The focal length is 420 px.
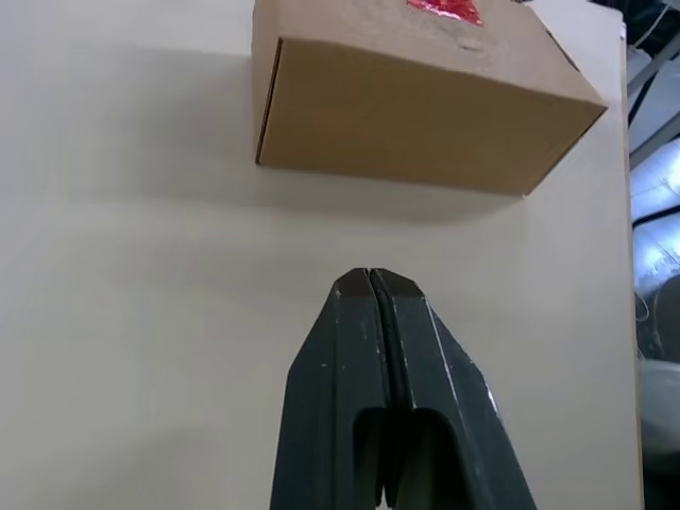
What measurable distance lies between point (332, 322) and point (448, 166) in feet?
0.50

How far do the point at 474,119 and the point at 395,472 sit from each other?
0.16m

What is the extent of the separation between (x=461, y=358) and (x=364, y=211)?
0.13m

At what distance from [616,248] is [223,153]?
0.691 feet

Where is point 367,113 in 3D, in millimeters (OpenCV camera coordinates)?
(13, -58, 171)

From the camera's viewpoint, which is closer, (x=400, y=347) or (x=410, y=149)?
(x=400, y=347)

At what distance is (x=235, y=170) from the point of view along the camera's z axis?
0.18 metres

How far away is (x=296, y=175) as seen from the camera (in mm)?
190

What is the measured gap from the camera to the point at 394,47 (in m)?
0.16

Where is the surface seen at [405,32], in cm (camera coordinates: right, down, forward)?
(2.9, -9.3, 17.3)

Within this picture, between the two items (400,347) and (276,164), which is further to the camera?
(276,164)

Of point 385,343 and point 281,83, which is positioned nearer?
point 385,343

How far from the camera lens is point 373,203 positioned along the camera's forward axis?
0.635 ft

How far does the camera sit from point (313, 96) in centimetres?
16.3

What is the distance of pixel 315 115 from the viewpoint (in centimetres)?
17.0

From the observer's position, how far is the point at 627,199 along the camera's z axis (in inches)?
10.11

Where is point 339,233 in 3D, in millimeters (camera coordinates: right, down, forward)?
(2, -10, 178)

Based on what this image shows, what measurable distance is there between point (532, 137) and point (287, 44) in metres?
0.12

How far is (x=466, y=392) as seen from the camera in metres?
0.06

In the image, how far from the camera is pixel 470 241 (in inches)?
7.76

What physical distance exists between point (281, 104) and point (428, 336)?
0.415 feet
